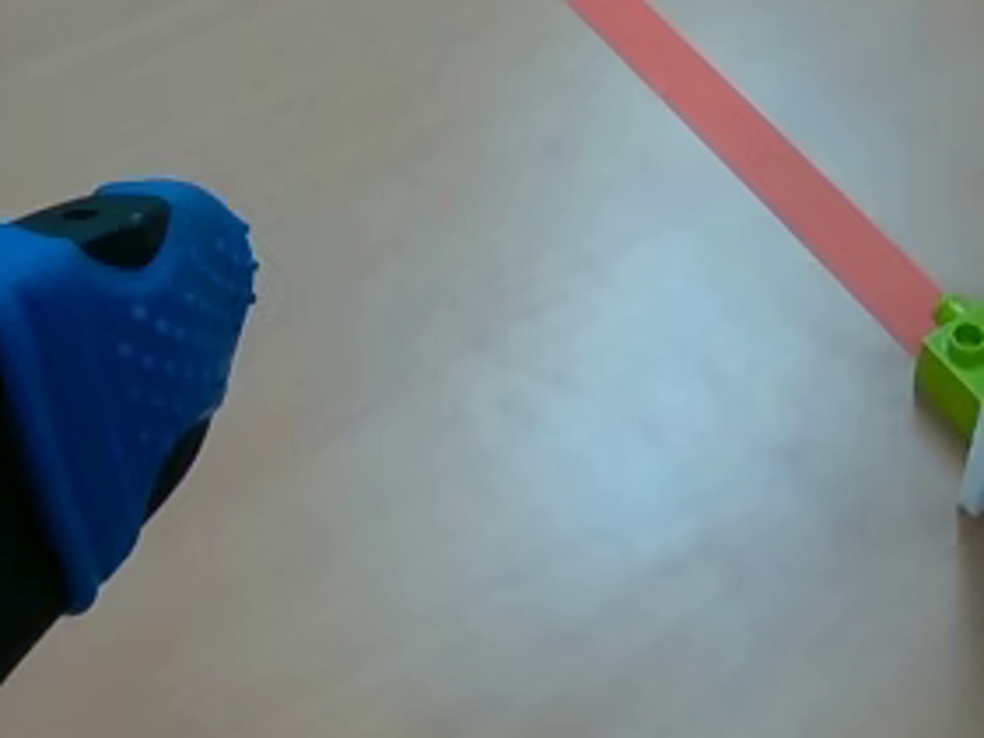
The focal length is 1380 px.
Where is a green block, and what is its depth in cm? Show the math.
Location: (968, 327)
Opposite edges: (940, 417), (971, 303)
Size in pixels = √((971 - 940)² + (417 - 303)²) = 118 px
Real size ≈ 2.9 cm
Depth = focal length × real size / size in pixels = 1380 × 2.9 / 118 = 33.9 cm
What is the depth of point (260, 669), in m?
0.30
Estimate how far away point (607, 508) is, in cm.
32.6
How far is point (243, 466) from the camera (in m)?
0.33
